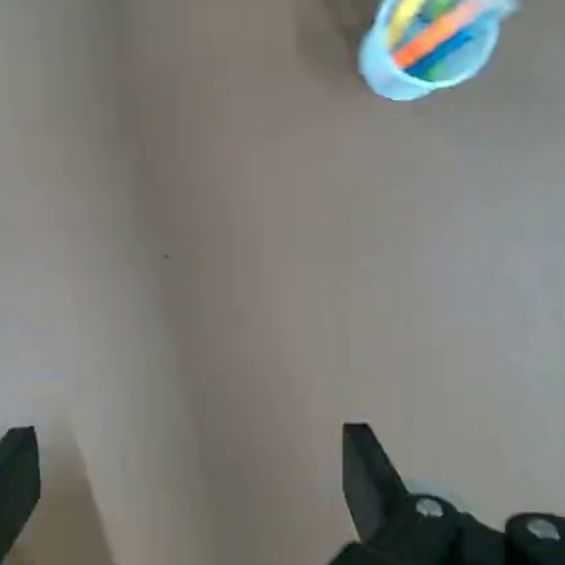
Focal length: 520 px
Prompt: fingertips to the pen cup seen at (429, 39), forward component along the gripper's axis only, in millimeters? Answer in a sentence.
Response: Counting only the direction the gripper points, the pen cup seen at (429, 39) is ahead of the jaw tips by 286 mm.

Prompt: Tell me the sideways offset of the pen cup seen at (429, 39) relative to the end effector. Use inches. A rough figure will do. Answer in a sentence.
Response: With respect to the gripper tips, the lateral displacement of the pen cup seen at (429, 39) is 7 in to the right.

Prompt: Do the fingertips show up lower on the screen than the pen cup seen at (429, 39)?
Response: Yes.

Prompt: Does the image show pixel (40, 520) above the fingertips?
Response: No.

